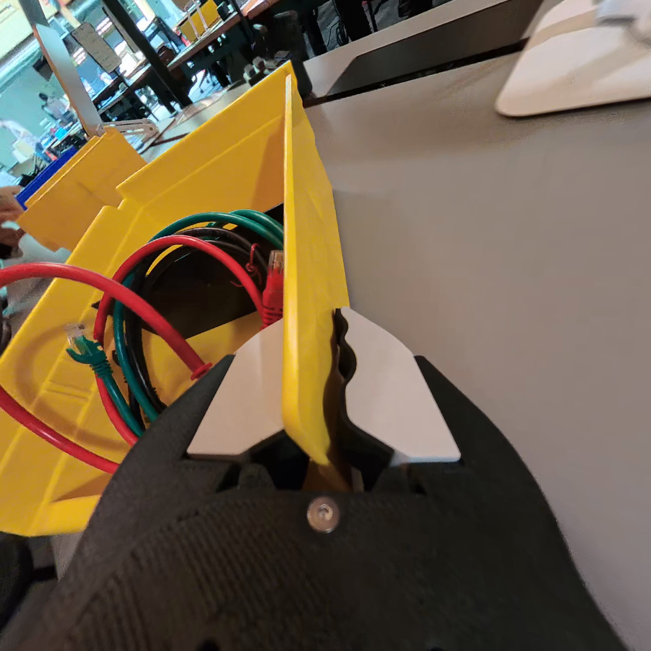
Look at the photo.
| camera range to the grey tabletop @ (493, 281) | 164 mm |
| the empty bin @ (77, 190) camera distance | 573 mm |
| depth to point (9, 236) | 679 mm |
